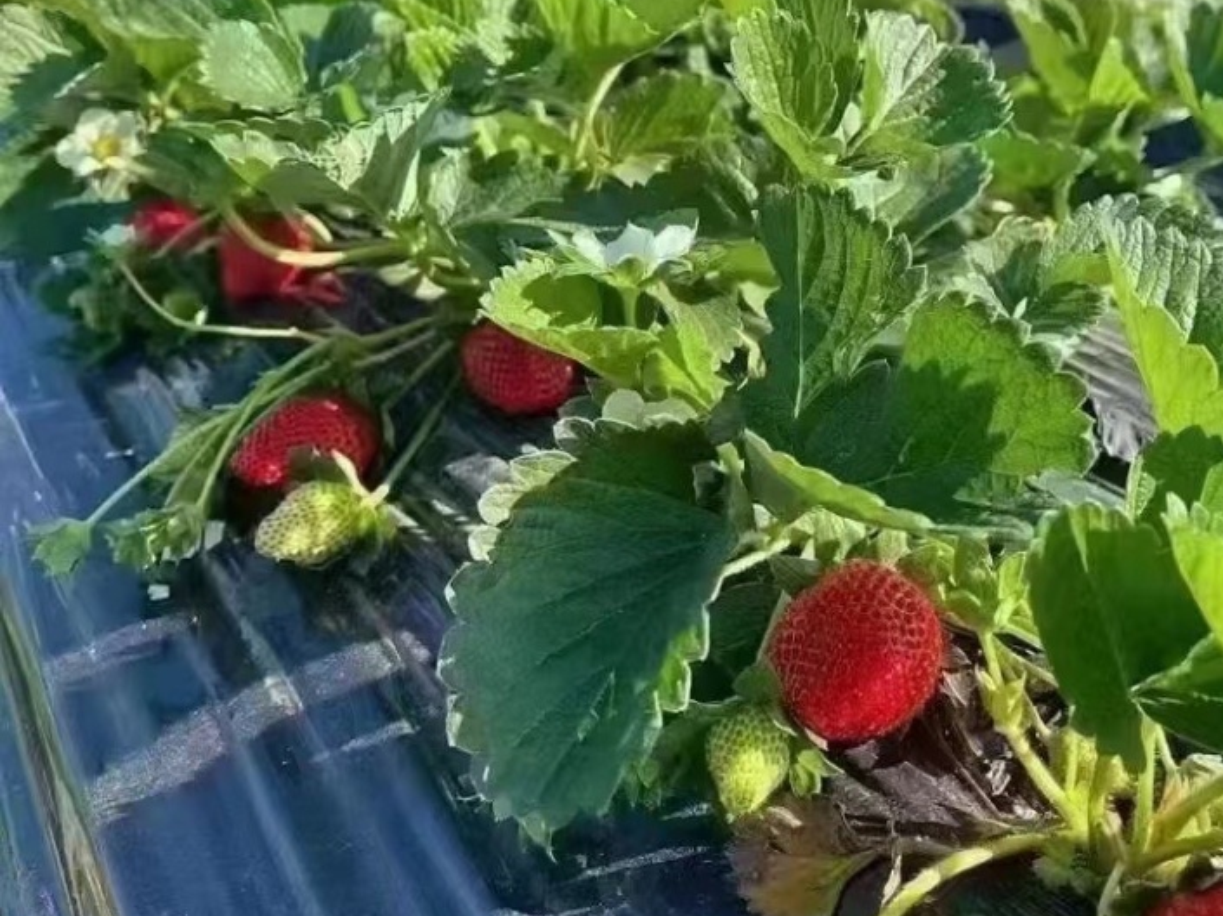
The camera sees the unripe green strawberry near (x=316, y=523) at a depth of 70 centimeters.
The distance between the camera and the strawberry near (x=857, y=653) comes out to 53 centimeters.
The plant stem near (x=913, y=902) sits 52 centimeters from the camera.
